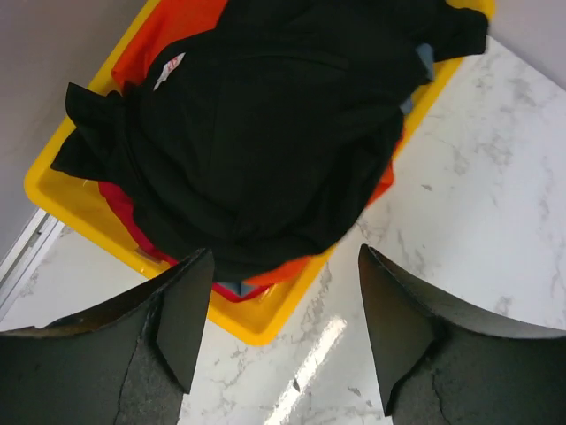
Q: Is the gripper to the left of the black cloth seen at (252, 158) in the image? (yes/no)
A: no
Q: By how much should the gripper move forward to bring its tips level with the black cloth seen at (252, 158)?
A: 3.4in.
